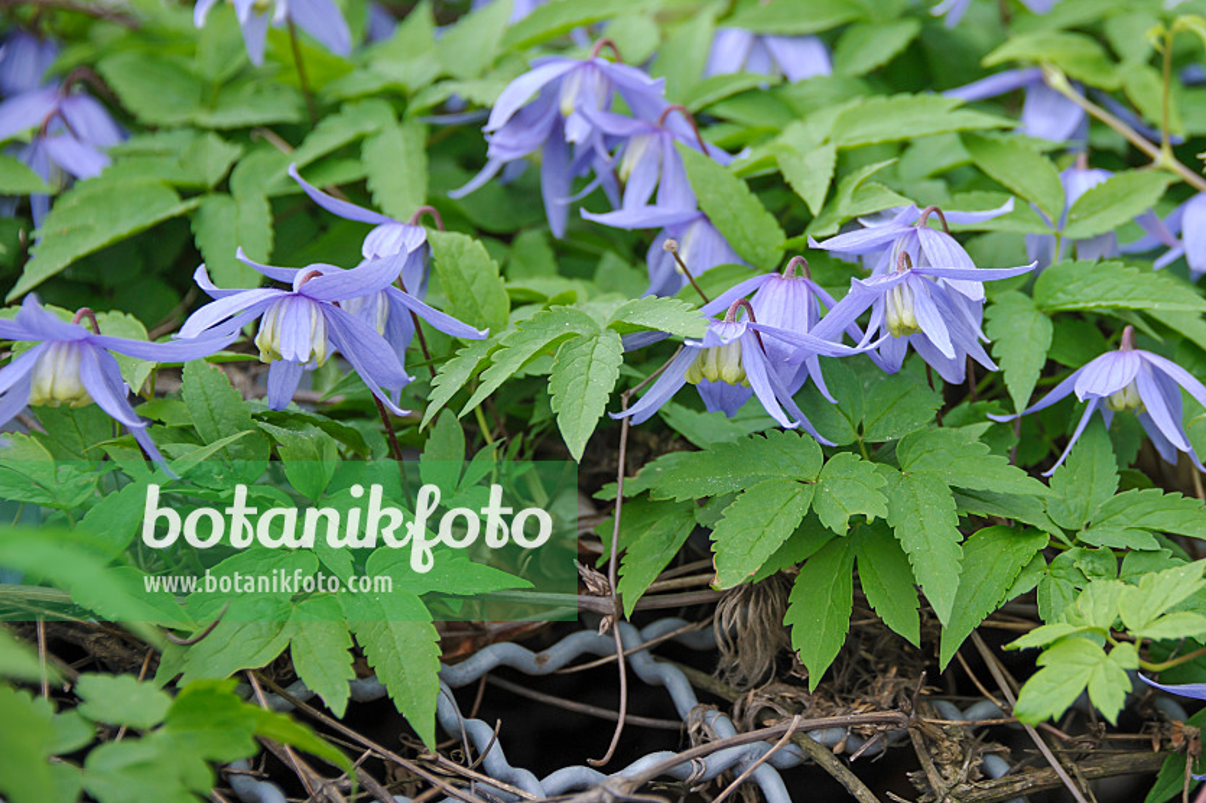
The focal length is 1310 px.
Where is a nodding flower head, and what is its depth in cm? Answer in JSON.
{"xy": [1134, 397], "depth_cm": 29.6}
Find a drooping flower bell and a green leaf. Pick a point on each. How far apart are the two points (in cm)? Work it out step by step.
Drooping flower bell: pixel (322, 324), depth ≈ 27.6 cm
Green leaf: pixel (1114, 289), depth ≈ 30.3 cm
Offset in the image plane ≈ 17.5 cm
Depth offset = 30.3 - 27.6 = 2.7 cm
Total distance = √(offset in the image plane² + depth offset²) = √(17.5² + 2.7²) = 17.7 cm
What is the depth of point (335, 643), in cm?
25.5
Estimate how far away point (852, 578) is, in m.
0.28
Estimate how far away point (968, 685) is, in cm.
31.6
